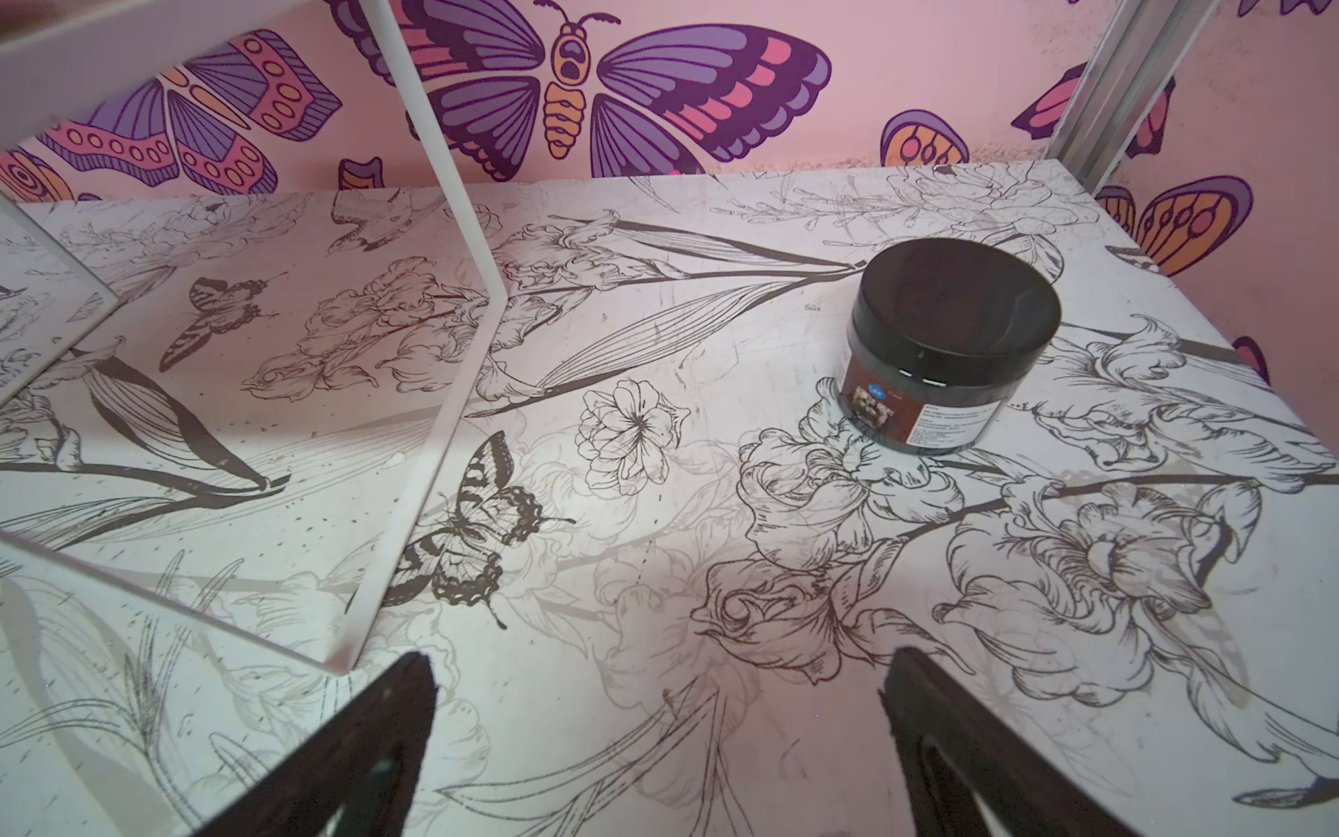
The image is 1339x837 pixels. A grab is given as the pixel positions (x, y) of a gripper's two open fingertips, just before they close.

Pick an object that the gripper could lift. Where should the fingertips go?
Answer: [[832, 313], [1043, 393]]

